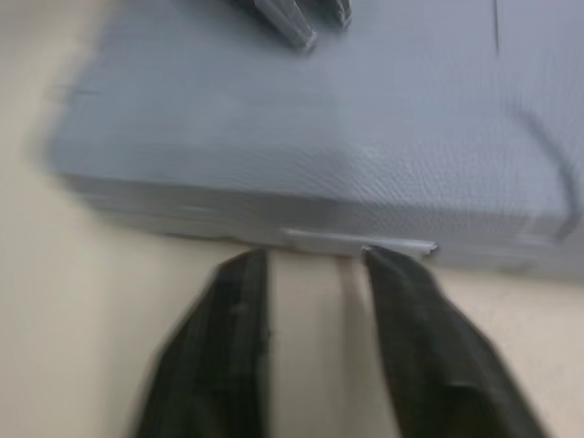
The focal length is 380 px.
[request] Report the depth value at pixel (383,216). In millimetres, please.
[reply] The camera is 90 mm from pixel (383,216).
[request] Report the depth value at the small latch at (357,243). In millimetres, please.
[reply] The camera is 100 mm from the small latch at (357,243).
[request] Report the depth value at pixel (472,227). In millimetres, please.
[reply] The camera is 88 mm from pixel (472,227).
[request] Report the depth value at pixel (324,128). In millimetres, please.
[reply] The camera is 96 mm from pixel (324,128).
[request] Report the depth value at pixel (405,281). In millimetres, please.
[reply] The camera is 73 mm from pixel (405,281).
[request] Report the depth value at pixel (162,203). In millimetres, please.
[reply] The camera is 105 mm from pixel (162,203).
